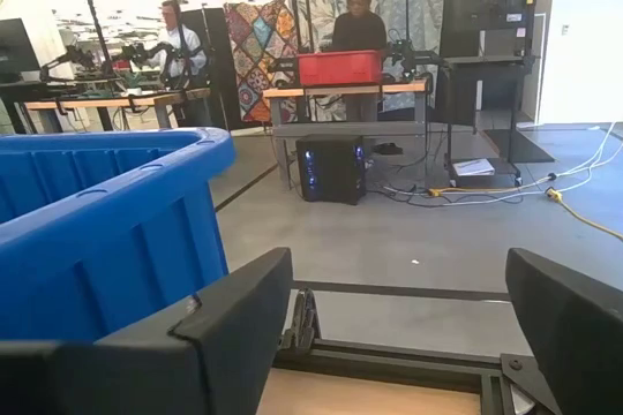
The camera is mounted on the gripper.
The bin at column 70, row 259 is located 11.0 cm from the end effector's fingertips.
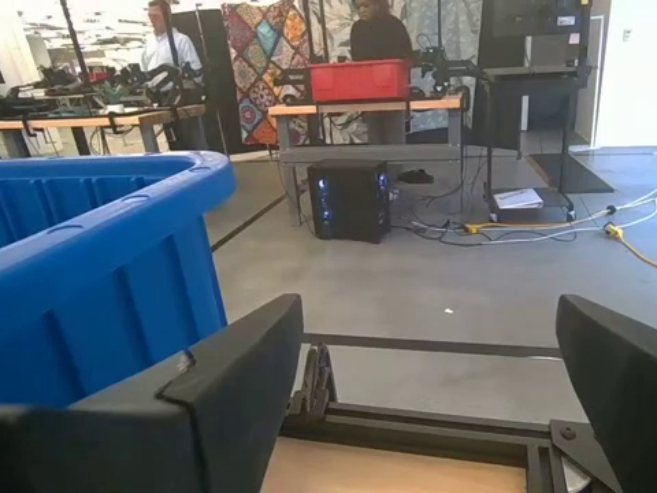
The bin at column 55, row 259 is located 11.1 cm from the end effector's fingertips.
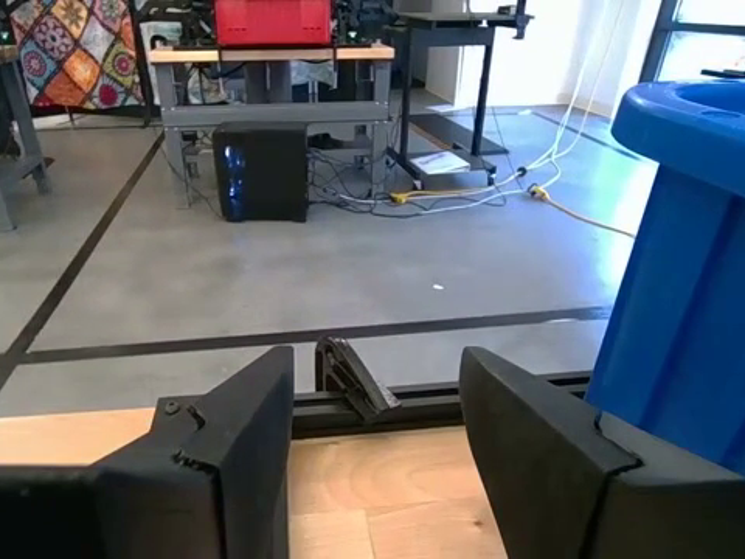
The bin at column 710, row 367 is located 12.0 cm from the end effector's fingertips.
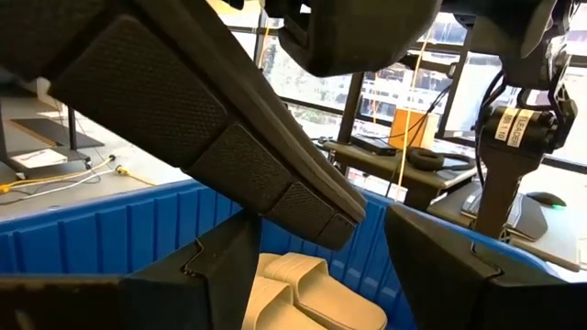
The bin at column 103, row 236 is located 30.1 cm from the end effector's fingertips.
